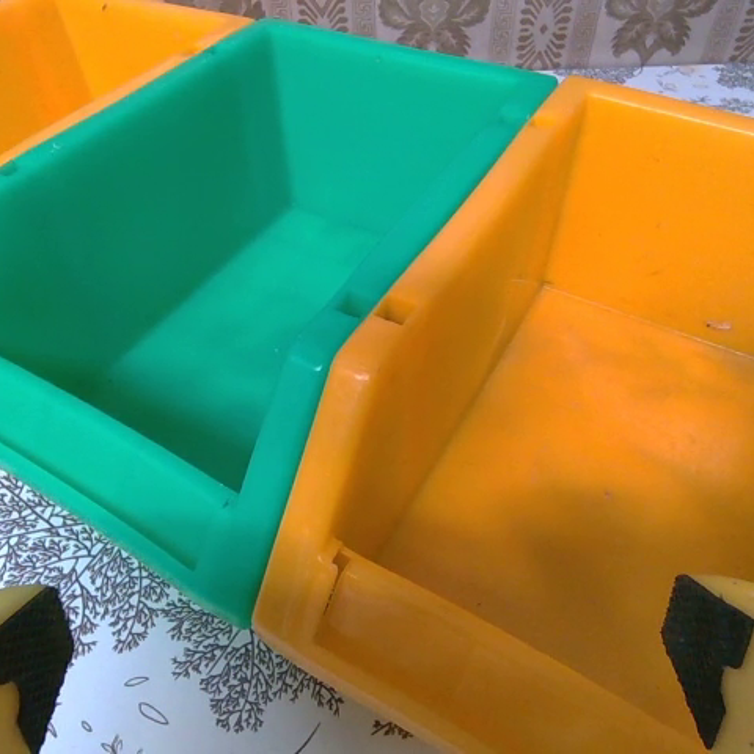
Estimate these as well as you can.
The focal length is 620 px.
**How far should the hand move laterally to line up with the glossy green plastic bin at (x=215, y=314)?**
5.6 cm to the left

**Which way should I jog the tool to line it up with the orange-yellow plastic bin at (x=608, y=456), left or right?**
right

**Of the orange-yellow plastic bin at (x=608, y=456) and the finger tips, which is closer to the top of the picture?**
the orange-yellow plastic bin at (x=608, y=456)

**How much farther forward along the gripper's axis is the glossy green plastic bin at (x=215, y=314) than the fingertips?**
15.8 cm

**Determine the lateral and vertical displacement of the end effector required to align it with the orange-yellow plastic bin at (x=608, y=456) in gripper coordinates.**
7.8 cm to the right and 3.2 cm down

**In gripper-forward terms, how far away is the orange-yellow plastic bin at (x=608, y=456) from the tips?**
9.3 cm

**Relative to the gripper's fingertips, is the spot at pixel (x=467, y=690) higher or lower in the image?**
lower

